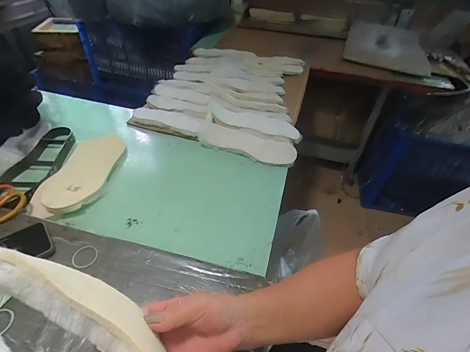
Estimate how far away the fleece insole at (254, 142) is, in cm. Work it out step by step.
Edges: (201, 134), (296, 158)
Actual size ≈ 27.4 cm
Apparent size = √((296 - 201)² + (158 - 134)²) = 98 px
Focal length ≈ 280 px
Distance = focal length × actual size / apparent size = 280 × 27.4 / 98 = 78.3 cm
